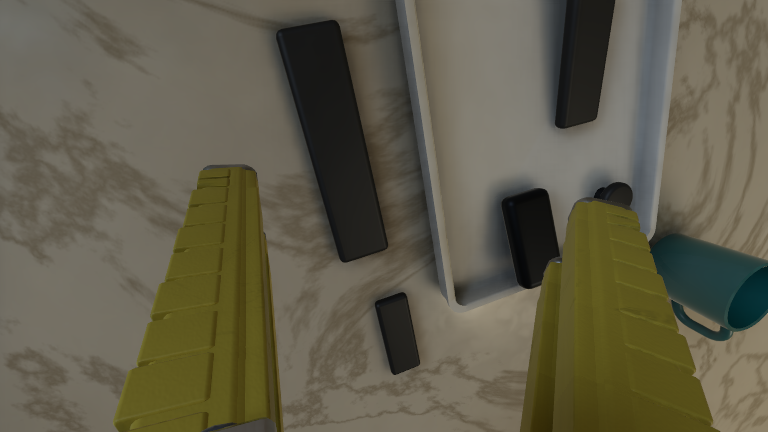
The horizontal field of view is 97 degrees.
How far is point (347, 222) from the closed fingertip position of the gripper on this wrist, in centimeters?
13.7

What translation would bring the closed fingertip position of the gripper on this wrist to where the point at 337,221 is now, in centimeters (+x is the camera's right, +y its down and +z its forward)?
(-4.8, 0.1, 12.8)

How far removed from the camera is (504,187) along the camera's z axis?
31.9 centimetres

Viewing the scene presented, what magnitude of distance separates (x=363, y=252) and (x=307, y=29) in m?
0.17

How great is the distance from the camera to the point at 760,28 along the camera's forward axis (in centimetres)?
35.7

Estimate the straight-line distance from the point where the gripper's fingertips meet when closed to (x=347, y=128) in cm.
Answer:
13.3

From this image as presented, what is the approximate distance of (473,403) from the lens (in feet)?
1.35

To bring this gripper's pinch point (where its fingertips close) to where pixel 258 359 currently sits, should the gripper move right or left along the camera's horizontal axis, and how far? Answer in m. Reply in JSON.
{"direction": "left", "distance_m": 0.035}

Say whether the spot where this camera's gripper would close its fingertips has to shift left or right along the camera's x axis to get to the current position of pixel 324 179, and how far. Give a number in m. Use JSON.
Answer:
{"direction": "left", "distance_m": 0.056}

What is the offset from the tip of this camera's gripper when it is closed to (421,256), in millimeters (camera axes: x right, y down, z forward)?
(25, 35, 178)

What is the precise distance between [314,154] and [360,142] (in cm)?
3.6

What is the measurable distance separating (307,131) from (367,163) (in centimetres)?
5.1

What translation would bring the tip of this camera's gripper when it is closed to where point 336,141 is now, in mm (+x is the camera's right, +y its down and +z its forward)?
(-46, -59, 108)

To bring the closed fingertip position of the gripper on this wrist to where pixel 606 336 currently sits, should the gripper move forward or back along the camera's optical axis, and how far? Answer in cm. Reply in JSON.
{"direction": "back", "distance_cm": 7.1}

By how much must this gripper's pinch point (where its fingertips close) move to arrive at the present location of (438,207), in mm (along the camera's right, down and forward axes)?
(34, -11, 135)

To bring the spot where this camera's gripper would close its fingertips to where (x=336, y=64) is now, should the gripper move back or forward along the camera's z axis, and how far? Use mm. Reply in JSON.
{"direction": "forward", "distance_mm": 92}

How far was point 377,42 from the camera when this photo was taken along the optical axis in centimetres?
25.5

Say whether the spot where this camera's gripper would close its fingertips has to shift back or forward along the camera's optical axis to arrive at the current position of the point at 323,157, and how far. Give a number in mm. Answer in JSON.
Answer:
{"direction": "forward", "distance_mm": 109}

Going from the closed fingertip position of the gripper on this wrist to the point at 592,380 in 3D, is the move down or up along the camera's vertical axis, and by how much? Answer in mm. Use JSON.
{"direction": "down", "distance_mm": 29}

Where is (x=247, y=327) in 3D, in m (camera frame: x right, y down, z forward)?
(-0.029, 0.023, 0.072)
